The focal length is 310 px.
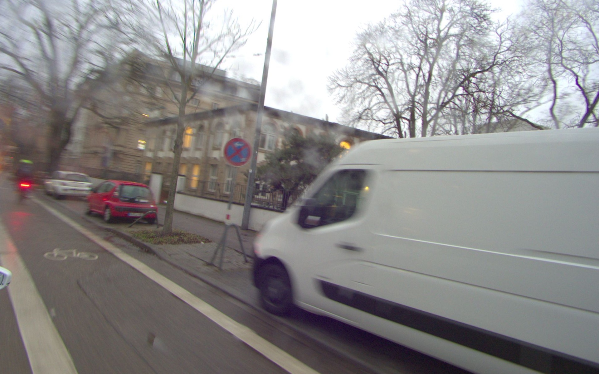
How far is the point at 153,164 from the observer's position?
34505mm

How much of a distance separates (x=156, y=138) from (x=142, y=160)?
4175 millimetres

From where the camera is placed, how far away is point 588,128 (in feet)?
8.11

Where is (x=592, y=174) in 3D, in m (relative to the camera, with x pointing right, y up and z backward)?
(2.24, 0.16, -2.36)

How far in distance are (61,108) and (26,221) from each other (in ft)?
54.0

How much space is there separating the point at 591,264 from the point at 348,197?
2127 millimetres

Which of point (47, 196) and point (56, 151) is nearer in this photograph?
point (47, 196)

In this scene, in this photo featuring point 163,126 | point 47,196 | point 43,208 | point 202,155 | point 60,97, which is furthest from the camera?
point 163,126

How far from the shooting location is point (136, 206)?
1082 cm

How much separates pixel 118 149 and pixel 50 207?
35262 mm

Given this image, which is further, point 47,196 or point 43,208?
point 47,196

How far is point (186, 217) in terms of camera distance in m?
14.4

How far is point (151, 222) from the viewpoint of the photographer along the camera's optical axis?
11473 mm

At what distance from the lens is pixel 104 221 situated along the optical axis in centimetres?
1069

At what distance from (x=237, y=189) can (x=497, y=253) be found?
860 inches

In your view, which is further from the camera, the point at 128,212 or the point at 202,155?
the point at 202,155

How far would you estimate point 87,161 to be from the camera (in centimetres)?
5344

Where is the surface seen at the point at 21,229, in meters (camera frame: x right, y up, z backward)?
(-6.64, -0.78, -7.30)

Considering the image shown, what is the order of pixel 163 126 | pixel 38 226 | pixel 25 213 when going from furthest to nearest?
pixel 163 126 → pixel 25 213 → pixel 38 226

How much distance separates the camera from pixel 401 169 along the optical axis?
3357 mm

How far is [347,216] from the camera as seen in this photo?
3733mm

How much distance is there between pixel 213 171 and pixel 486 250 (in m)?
26.1

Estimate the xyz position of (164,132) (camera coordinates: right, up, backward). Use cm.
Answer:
(-1520, 670, -3424)
